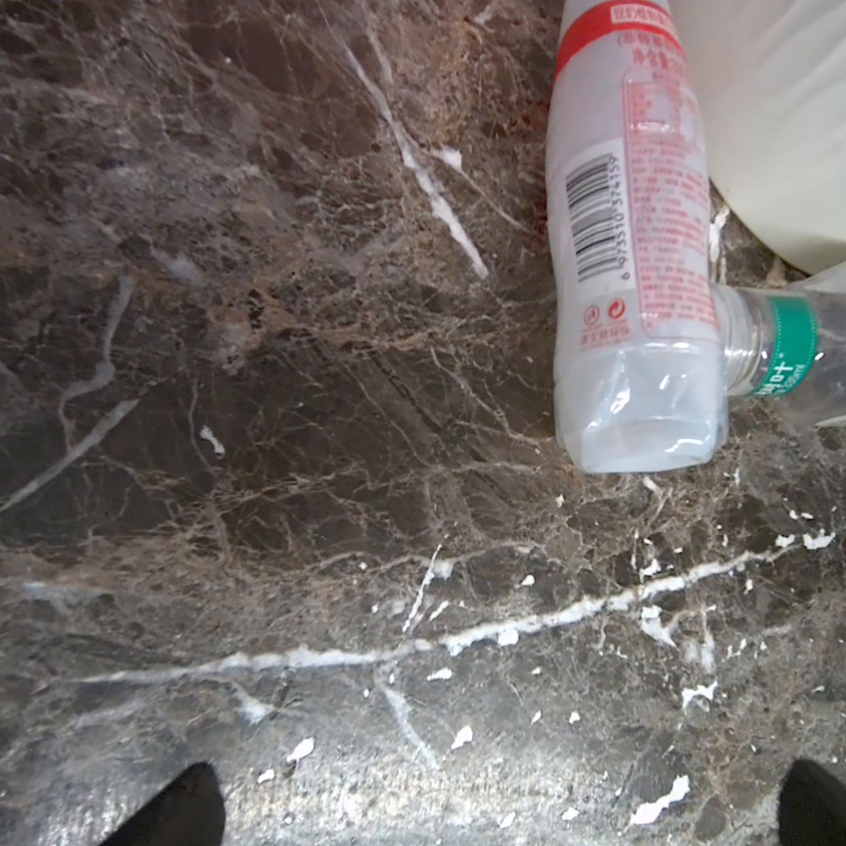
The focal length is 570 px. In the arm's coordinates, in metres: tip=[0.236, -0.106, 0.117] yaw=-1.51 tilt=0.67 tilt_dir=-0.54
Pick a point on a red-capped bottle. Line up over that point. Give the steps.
Red-capped bottle: pixel (631, 244)
Going straight down, the gripper lands at: (372, 651)
Offset right in the picture ~ 0.065 m
Offset up in the picture ~ 0.118 m
Picture right, in the arm's axes = (cos(yaw), sin(yaw)) = (cos(-1.51), sin(-1.51)) = (0.061, -0.998)
Picture up, in the arm's axes = (-sin(yaw), cos(yaw)) = (0.998, 0.061)
Move = offset right * picture right + offset up * picture up = 0.065 * (0.061, -0.998) + 0.118 * (0.998, 0.061) = (0.122, -0.058) m
Target = tip + move = (0.236, -0.106) + (0.122, -0.058) = (0.358, -0.164) m
Length of the move = sqrt(0.122**2 + (-0.058)**2) = 0.135 m
Lined up already (within 0.02 m)? 0.135 >= 0.02, so no
